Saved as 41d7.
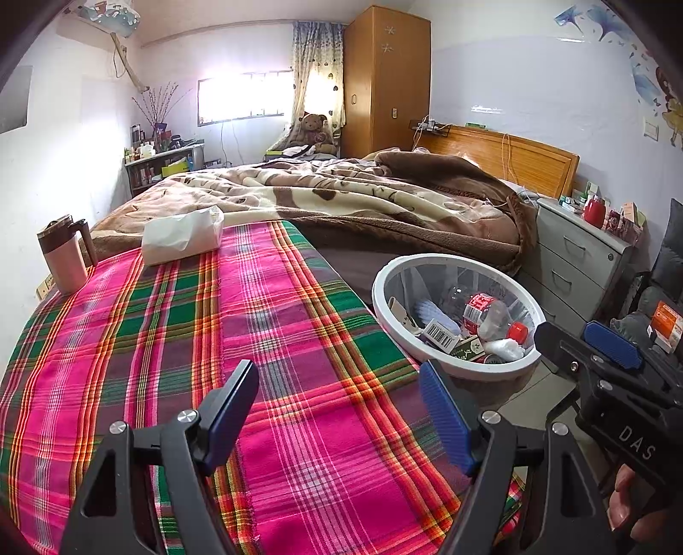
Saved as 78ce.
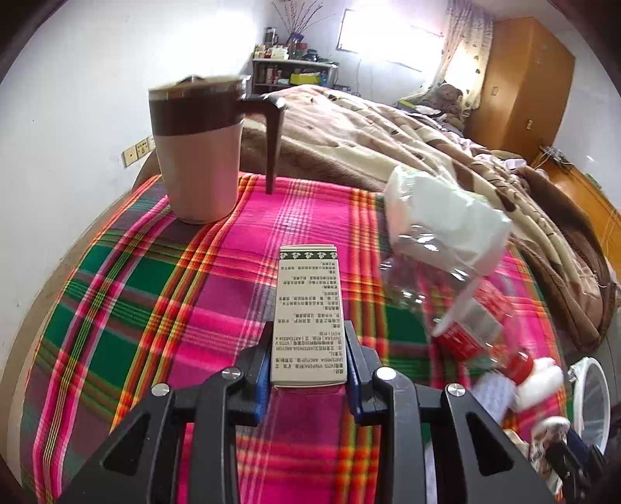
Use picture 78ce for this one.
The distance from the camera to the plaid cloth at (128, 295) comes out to 14.8 cm.
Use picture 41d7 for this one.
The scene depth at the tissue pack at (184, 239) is 35.3 cm.
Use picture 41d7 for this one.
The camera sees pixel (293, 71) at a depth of 181.4 cm.
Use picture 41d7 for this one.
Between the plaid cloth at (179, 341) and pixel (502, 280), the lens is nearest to the plaid cloth at (179, 341).
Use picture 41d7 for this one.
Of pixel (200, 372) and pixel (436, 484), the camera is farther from pixel (200, 372).
